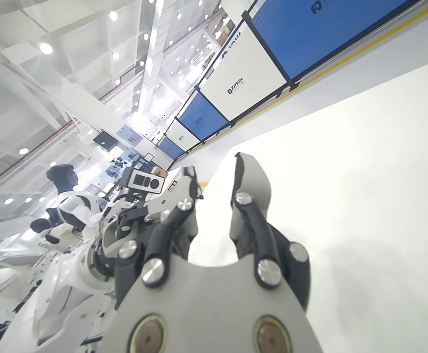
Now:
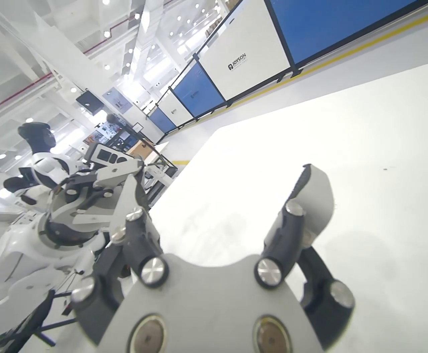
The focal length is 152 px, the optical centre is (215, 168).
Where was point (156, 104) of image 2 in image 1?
[164, 134]
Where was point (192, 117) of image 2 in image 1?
[198, 140]
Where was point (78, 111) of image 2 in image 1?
[94, 150]
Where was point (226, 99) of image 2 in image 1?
[229, 120]
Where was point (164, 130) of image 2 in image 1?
[173, 156]
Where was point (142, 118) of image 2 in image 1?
[152, 148]
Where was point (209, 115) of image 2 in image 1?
[214, 136]
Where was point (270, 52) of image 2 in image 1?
[265, 73]
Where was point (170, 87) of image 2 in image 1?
[176, 116]
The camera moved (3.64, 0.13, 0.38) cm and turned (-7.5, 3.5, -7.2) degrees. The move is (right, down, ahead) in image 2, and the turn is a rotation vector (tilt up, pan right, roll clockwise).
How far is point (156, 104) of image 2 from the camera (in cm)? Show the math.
In image 1: (164, 134)
Lens distortion: small
With the camera's turn undone = (164, 134) rotated by (7.5, -3.5, 7.2) degrees = (157, 104)
Parallax in x = 157 - 156 = 1 px, too small to triangulate
Depth ≈ 433.2 cm
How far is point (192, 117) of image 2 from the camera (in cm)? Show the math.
In image 1: (198, 140)
Lens distortion: small
With the camera's turn undone = (198, 140) rotated by (7.5, -3.5, 7.2) degrees = (193, 116)
Parallax in x = 193 - 192 = 1 px, too small to triangulate
Depth ≈ 393.8 cm
